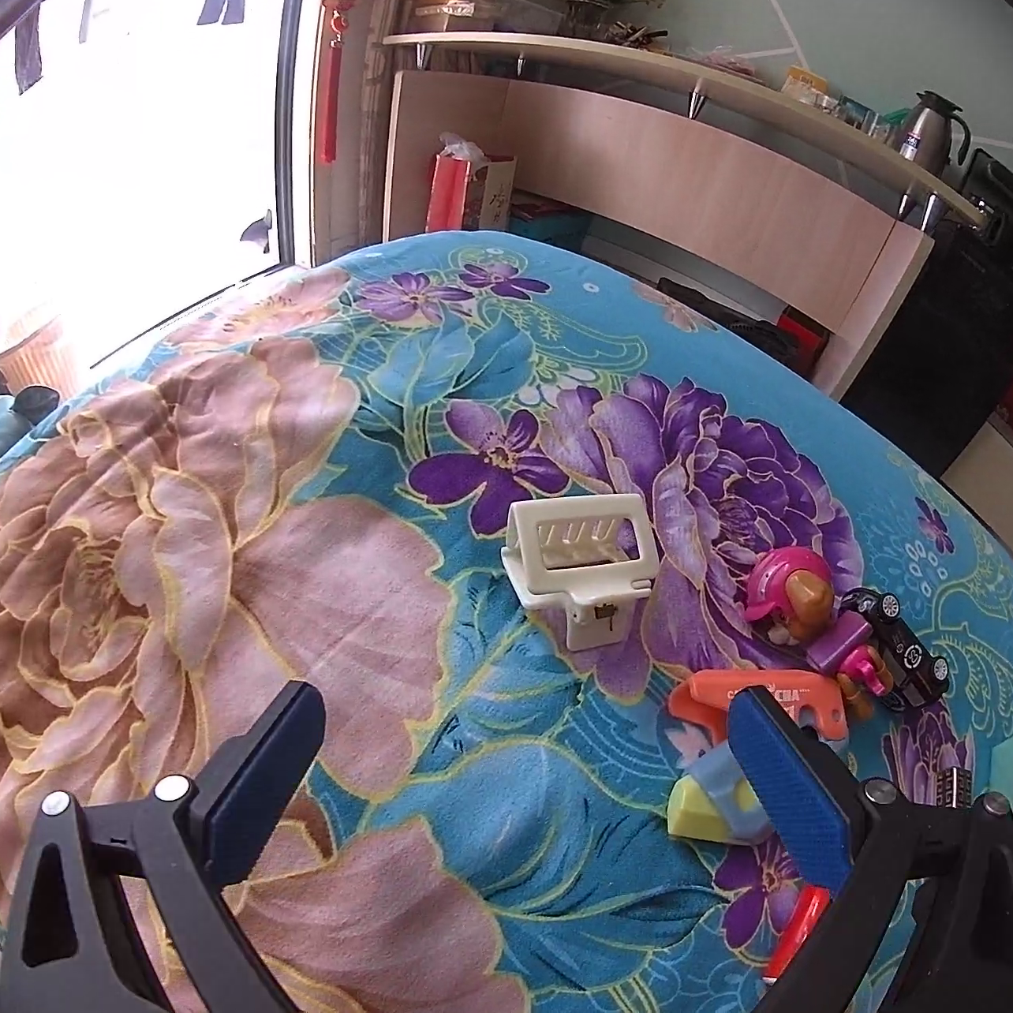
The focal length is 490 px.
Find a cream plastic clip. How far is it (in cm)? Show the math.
Location: (581, 568)
Edges: (574, 496), (588, 649)
Apparent size = sqrt((588 - 574)**2 + (649 - 496)**2) = 154 px
Actual size ~ 5.5 cm
Distance = focal length * actual size / apparent size = 490 * 5.5 / 154 = 17.5 cm
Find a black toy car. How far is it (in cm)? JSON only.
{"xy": [905, 651], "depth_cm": 16.2}
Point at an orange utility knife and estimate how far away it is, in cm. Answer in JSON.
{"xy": [708, 697], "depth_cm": 14.6}
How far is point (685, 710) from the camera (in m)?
0.16
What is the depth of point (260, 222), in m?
1.26
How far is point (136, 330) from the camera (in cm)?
100.4
